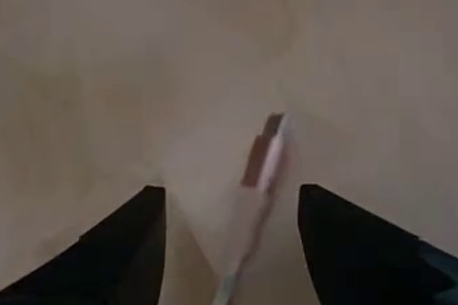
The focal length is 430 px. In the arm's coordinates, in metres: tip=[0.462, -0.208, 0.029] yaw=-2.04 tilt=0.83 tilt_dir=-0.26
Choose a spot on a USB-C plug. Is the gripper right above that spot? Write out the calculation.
USB-C plug: pixel (266, 147)
Spot straight below the gripper: (238, 222)
Gap right in the image ≈ 0.010 m
Gap up in the image ≈ 0.022 m
Image right, in the arm's axes = (cos(yaw), sin(yaw)) = (cos(-2.04), sin(-2.04)) = (-0.452, -0.892)
Image up, in the arm's axes = (-sin(yaw), cos(yaw)) = (0.892, -0.452)
Move = gap right × image right + gap up × image up = 0.010 × (-0.452, -0.892) + 0.022 × (0.892, -0.452) = (0.015, -0.019) m
New position = tip + move = (0.462, -0.208) + (0.015, -0.019) = (0.477, -0.227) m
Length of the move = √(0.015² + (-0.019)²) = 0.024 m
Lined up (within 0.02 m)? 0.024 ≥ 0.02, so no
